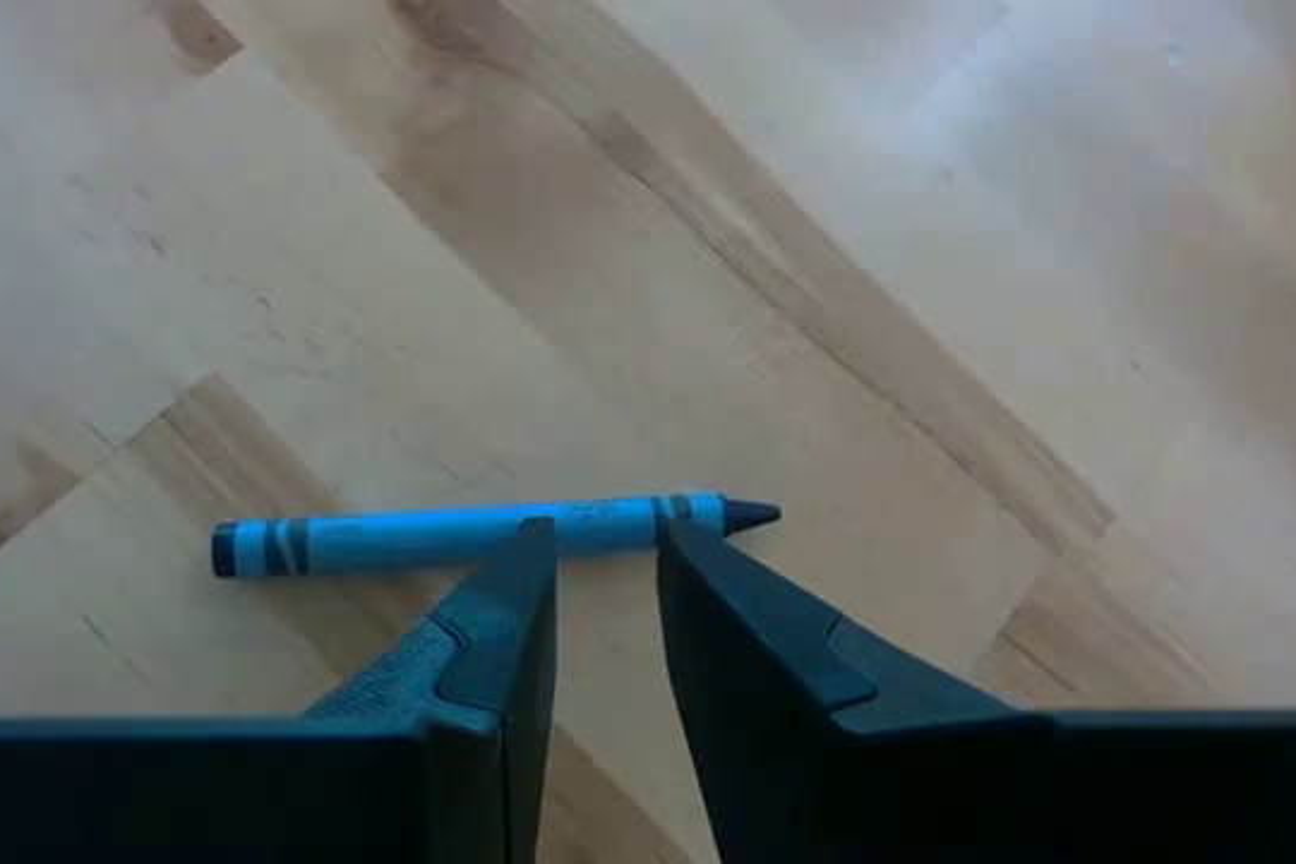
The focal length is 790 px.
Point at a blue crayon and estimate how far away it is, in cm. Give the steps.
Position in the image: (423, 538)
Edges: (211, 551), (779, 516)
Span in the image = √((779 - 211)² + (551 - 516)²) = 569 px
True span ≈ 9.2 cm
Depth = focal length · true span / span in the image = 790 · 9.2 / 569 = 12.8 cm
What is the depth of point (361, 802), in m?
0.035
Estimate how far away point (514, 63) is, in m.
0.151
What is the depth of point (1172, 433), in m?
0.153
